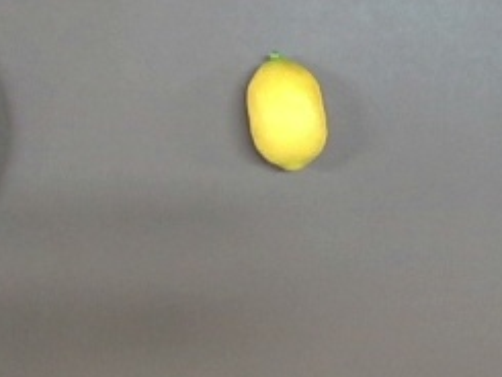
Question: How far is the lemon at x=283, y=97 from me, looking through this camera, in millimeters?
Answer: 592 mm

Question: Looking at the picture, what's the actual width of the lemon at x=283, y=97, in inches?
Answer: 2 in

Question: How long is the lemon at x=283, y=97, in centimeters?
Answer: 9 cm

